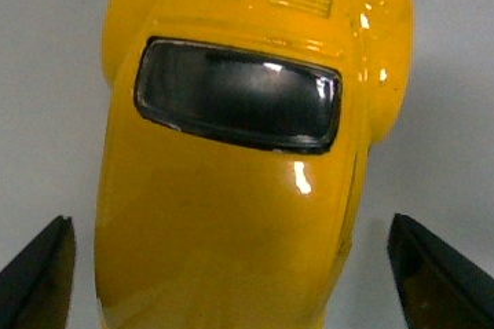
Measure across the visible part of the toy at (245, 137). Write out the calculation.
Actual size ~ 3.7 cm
Opposite edges: (109, 108), (366, 164)
Size in pixels = sqrt((366 - 109)**2 + (164 - 108)**2) = 263 px
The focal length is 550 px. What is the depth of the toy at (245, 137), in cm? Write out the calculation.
Depth = focal length * actual size / size in pixels = 550 * 3.7 / 263 = 7.7 cm
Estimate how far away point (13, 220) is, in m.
0.14
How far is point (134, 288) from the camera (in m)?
0.08
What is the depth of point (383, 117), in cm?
7.9
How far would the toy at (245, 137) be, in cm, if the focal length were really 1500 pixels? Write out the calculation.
Depth = focal length * actual size / size in pixels = 1500 * 3.7 / 263 = 21.1 cm
